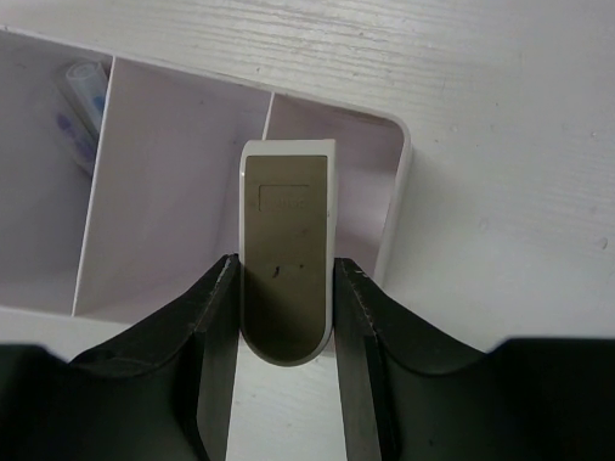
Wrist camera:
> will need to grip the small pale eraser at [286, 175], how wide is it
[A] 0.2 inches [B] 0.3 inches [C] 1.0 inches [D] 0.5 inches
[C]
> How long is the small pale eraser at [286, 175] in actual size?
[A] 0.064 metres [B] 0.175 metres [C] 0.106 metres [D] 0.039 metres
[A]
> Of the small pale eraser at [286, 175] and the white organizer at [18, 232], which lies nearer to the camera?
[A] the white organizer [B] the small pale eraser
[B]
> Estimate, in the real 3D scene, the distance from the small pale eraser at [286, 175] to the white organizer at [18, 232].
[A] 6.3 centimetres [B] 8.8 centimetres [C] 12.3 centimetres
[C]
